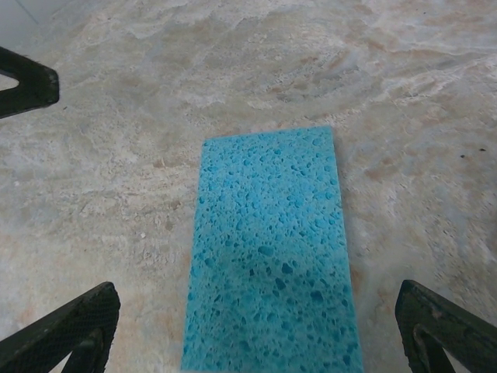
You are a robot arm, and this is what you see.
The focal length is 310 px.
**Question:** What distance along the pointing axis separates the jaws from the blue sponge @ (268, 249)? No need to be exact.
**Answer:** About 0.04 m.

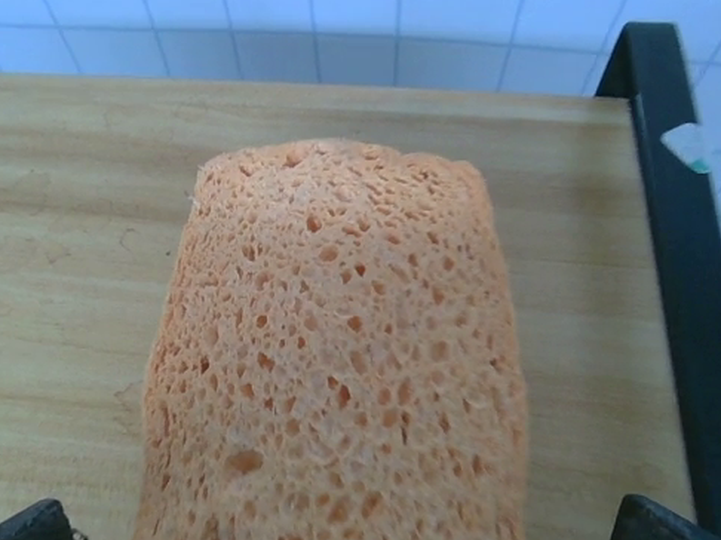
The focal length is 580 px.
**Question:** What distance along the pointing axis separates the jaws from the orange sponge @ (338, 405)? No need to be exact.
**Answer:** About 0.01 m.

